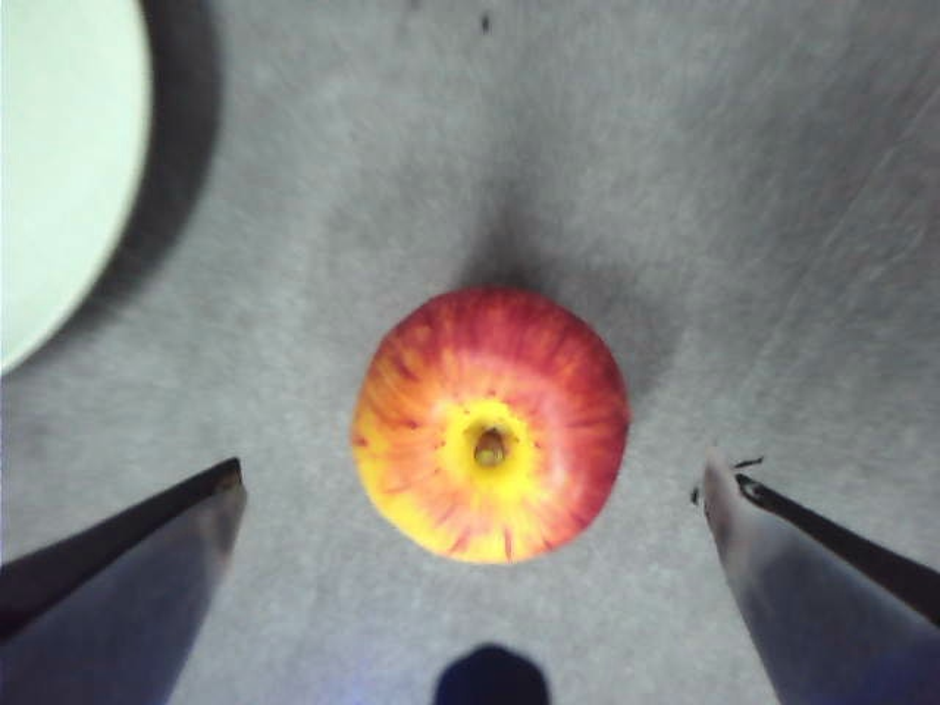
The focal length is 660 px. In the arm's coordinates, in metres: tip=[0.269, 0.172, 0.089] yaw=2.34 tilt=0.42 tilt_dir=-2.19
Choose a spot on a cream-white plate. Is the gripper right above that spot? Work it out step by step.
Cream-white plate: pixel (77, 55)
Going straight down, the gripper lands at: (488, 463)
Gap right in the image ≈ -0.142 m
Gap up in the image ≈ 0.125 m
Image right, in the arm's axes = (cos(yaw), sin(yaw)) = (cos(2.34), sin(2.34)) = (-0.696, 0.718)
Image up, in the arm's axes = (-sin(yaw), cos(yaw)) = (-0.718, -0.696)
Move = gap right * image right + gap up * image up = -0.142 * (-0.696, 0.718) + 0.125 * (-0.718, -0.696) = (0.009, -0.189) m
Target = tip + move = (0.269, 0.172) + (0.009, -0.189) = (0.278, -0.017) m
Distance to move = sqrt(0.009^2 + (-0.189)^2) = 0.189 m
Lined up (within 0.02 m)? 0.189 >= 0.02, so no
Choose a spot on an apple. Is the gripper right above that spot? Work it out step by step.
Apple: pixel (491, 425)
Going straight down, the gripper lands at: (488, 463)
Gap right in the image ≈ 0.001 m
Gap up in the image ≈ 0.009 m
Image right, in the arm's axes = (cos(yaw), sin(yaw)) = (cos(2.34), sin(2.34)) = (-0.696, 0.718)
Image up, in the arm's axes = (-sin(yaw), cos(yaw)) = (-0.718, -0.696)
Move = gap right * image right + gap up * image up = 0.001 * (-0.696, 0.718) + 0.009 * (-0.718, -0.696) = (-0.007, -0.006) m
Target = tip + move = (0.269, 0.172) + (-0.007, -0.006) = (0.262, 0.166) m
Distance to move = sqrt((-0.007)^2 + (-0.006)^2) = 0.009 m
Lined up (within 0.02 m)? 0.009 < 0.02, so yes
